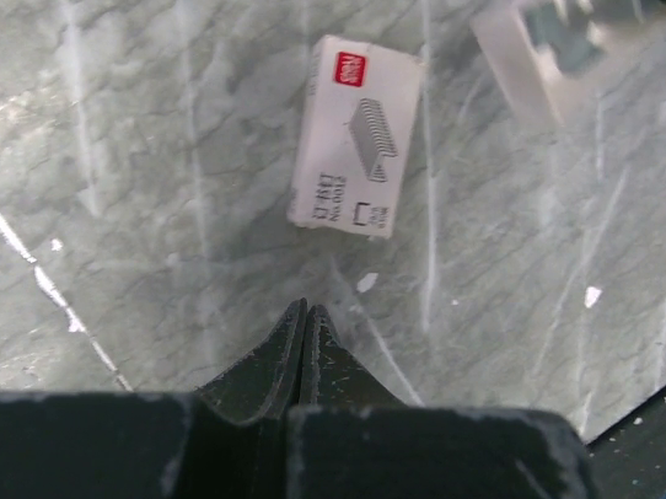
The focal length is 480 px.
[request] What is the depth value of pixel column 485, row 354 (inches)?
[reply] 8 inches.
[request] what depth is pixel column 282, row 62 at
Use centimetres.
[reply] 14 centimetres.
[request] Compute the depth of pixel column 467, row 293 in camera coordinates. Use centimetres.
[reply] 18 centimetres.
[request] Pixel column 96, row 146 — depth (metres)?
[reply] 0.13 metres.
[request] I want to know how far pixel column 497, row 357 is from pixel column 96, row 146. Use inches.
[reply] 6 inches.
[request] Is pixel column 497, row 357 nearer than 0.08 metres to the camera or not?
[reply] No.
